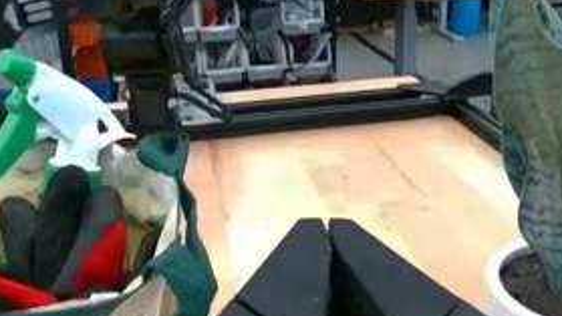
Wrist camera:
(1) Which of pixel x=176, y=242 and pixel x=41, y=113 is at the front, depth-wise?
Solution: pixel x=176, y=242
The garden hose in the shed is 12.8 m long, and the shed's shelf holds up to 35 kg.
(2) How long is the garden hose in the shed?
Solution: 12.8 m
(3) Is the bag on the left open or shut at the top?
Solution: The bag is open at the top.
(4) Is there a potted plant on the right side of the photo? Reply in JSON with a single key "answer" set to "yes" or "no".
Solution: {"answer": "yes"}
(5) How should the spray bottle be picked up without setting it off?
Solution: Grip its body, avoiding the trigger.
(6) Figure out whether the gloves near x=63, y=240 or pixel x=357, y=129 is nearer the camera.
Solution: gloves near x=63, y=240
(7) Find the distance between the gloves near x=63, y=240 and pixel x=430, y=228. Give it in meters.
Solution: 0.336
